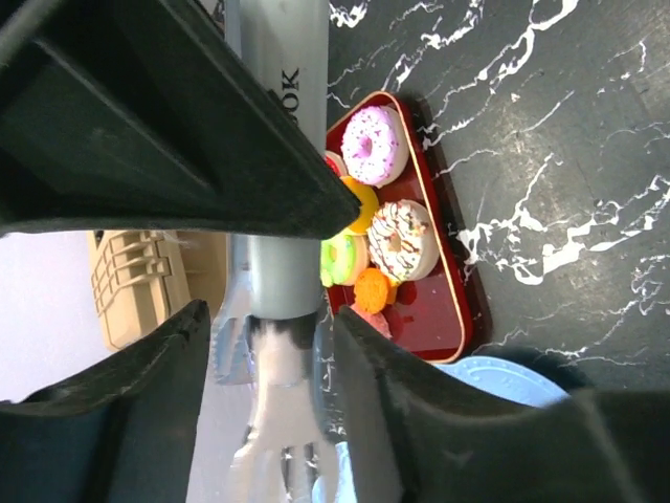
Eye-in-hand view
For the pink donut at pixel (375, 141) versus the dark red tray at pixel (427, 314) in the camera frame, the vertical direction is up.
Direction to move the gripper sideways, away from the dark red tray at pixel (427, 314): left.
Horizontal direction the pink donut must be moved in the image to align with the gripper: left.
